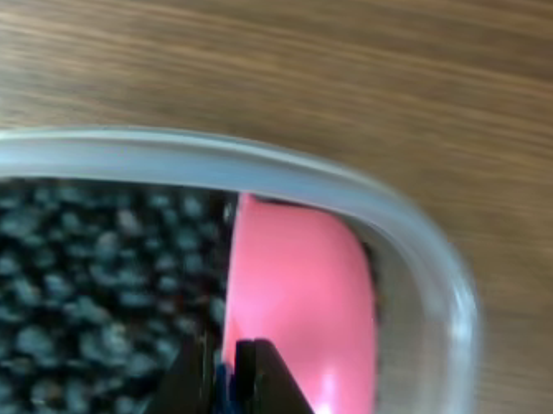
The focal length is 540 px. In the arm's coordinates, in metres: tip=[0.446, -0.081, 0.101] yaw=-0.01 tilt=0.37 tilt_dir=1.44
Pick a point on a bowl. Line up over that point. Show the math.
Bowl: at (154, 155)
Where the gripper would land: (220, 270)
Error right in the image ≈ -0.017 m
Error up in the image ≈ 0.036 m
Image right, in the arm's axes = (cos(yaw), sin(yaw)) = (cos(-0.01), sin(-0.01)) = (1.000, -0.010)
Image up, in the arm's axes = (-sin(yaw), cos(yaw)) = (0.010, 1.000)
Move = error right · image right + error up · image up = -0.017 · (1.000, -0.010) + 0.036 · (0.010, 1.000) = (-0.017, 0.036) m
Target = tip + move = (0.446, -0.081) + (-0.017, 0.036) = (0.429, -0.045) m
Length of the move = √((-0.017)² + 0.036²) = 0.040 m
Already lined up (within 0.02 m)? 0.040 ≥ 0.02, so no
